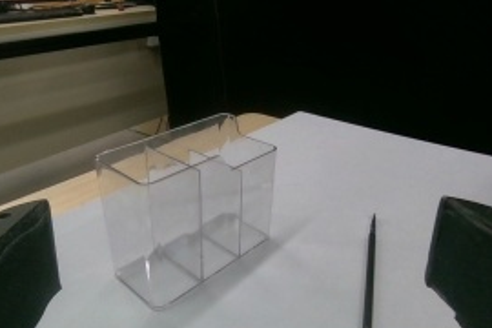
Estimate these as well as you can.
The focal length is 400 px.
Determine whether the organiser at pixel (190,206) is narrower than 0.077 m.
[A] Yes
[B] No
[B] No
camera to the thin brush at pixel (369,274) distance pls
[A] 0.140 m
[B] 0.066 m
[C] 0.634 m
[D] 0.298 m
[D] 0.298 m
